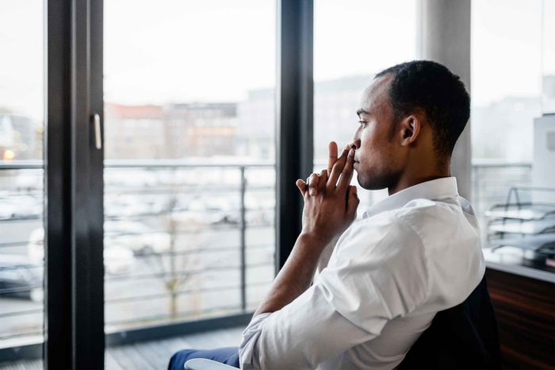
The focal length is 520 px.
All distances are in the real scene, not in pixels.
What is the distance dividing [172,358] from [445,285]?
32.5 inches

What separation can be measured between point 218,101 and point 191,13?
1.81ft

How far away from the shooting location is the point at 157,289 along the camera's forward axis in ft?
10.9

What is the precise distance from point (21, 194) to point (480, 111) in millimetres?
1879

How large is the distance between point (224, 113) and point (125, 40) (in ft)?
2.64

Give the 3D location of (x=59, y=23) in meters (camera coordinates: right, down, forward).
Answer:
(-0.75, -0.56, 1.80)

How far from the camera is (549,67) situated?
6.36 ft

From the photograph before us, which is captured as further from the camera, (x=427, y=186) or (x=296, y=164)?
(x=296, y=164)

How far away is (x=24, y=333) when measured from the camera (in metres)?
2.20

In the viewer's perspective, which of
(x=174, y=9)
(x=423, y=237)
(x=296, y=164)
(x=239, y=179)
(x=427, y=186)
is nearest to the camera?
(x=423, y=237)

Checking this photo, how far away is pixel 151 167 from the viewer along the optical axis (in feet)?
10.7

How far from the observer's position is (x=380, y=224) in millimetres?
961

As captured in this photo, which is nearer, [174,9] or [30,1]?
[30,1]

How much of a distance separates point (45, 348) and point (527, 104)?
2.00 m

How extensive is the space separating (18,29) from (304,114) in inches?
45.1

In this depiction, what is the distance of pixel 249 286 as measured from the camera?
11.5 feet

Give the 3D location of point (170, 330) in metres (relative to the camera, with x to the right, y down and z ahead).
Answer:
(-0.62, 0.85, 3.04)

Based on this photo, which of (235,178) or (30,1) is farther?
(235,178)

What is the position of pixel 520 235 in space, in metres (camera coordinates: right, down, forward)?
(0.95, 0.20, 2.04)

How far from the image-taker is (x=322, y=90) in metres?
2.50

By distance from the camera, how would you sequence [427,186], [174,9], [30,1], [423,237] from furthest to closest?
[174,9]
[30,1]
[427,186]
[423,237]

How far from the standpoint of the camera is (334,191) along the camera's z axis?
1.26 meters

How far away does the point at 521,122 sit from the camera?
2.04 meters
